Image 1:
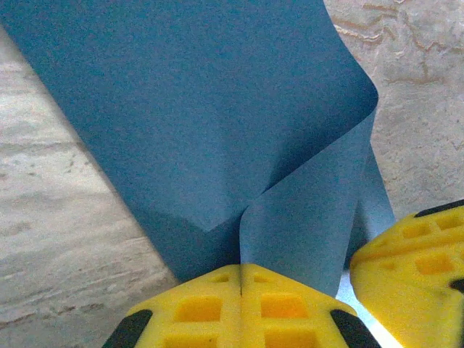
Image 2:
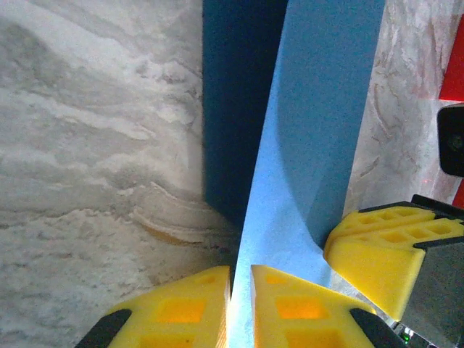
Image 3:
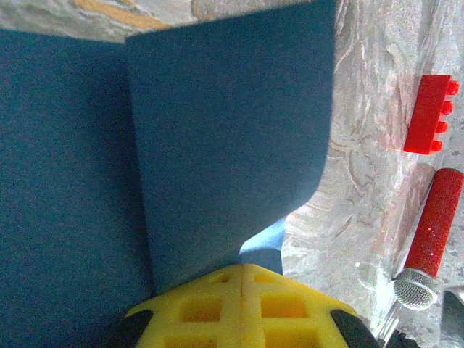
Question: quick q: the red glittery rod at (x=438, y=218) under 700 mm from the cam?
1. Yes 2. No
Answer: 1. Yes

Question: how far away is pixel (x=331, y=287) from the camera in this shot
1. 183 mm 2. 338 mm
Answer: 1. 183 mm

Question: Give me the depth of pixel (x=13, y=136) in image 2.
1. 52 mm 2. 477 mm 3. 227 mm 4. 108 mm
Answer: 1. 52 mm

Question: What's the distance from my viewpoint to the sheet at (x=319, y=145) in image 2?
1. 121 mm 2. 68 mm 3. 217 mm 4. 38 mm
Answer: 1. 121 mm

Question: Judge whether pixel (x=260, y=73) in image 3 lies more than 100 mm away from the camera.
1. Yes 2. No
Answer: 2. No

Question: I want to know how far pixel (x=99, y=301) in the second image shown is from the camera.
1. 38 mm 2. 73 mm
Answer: 2. 73 mm

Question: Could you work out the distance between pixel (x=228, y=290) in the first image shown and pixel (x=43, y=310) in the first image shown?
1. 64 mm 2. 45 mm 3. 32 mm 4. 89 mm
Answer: 2. 45 mm

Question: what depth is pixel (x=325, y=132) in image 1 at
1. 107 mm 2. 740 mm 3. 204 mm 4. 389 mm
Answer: 1. 107 mm

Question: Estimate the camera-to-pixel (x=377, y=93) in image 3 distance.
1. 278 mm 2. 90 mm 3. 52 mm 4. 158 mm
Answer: 4. 158 mm

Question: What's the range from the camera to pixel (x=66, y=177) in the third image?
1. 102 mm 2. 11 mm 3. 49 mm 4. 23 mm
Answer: 3. 49 mm

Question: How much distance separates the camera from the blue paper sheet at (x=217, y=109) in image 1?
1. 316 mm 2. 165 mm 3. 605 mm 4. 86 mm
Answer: 4. 86 mm

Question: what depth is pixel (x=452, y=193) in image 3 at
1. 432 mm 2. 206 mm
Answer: 1. 432 mm

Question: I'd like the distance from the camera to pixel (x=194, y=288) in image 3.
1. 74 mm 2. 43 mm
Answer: 1. 74 mm

